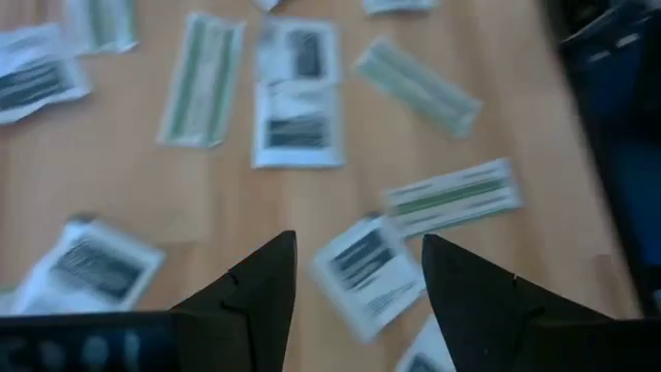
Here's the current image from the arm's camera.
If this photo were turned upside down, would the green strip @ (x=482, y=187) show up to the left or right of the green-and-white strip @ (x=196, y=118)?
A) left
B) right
A
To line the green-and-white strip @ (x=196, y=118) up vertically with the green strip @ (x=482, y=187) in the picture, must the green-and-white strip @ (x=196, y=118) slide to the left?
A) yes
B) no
B
